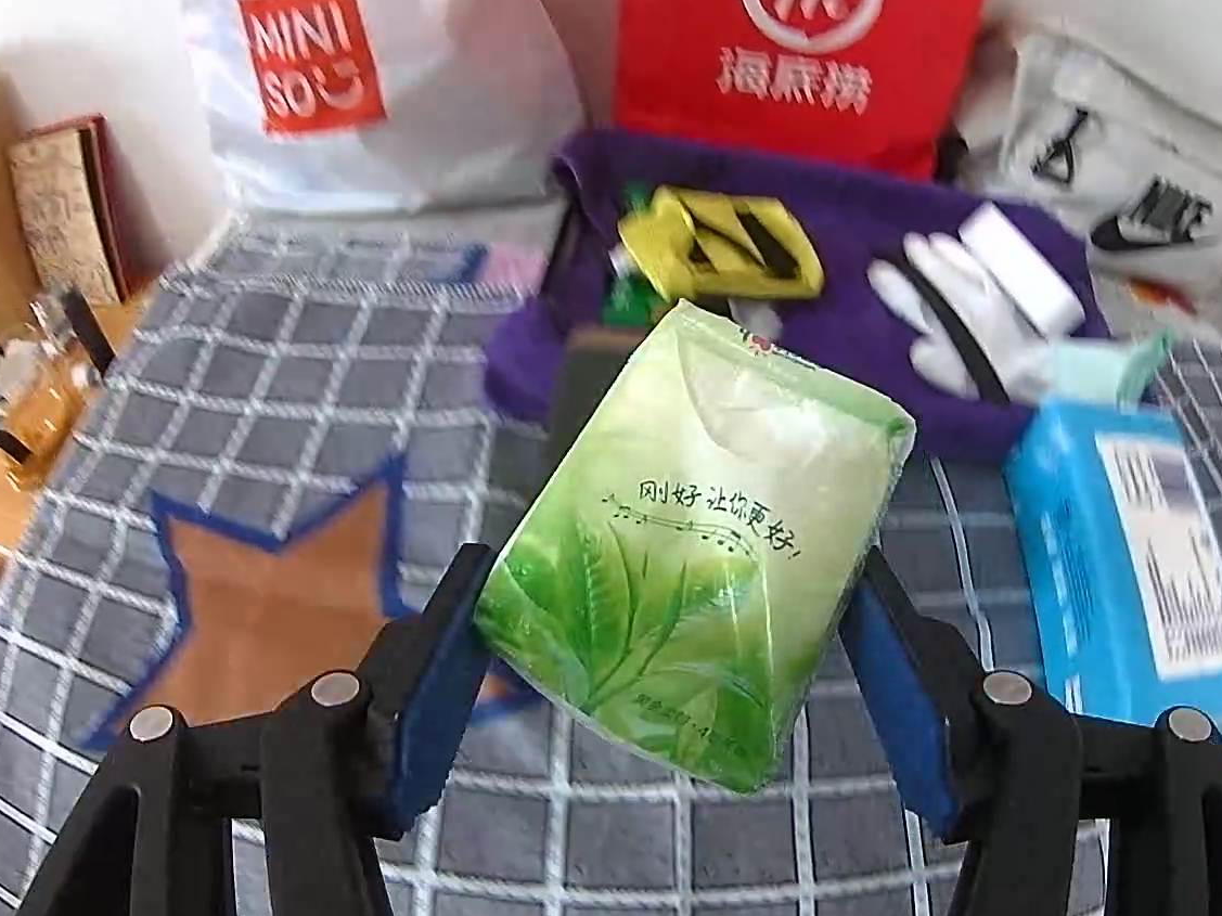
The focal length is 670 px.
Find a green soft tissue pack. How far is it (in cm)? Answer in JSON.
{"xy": [670, 585], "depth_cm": 10.0}
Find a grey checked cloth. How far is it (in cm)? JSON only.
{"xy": [580, 894], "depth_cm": 17.1}
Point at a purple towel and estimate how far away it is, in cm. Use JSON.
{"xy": [857, 214], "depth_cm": 42.8}
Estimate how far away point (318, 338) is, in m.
0.319
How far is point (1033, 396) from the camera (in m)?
0.329
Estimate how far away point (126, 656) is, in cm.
19.0
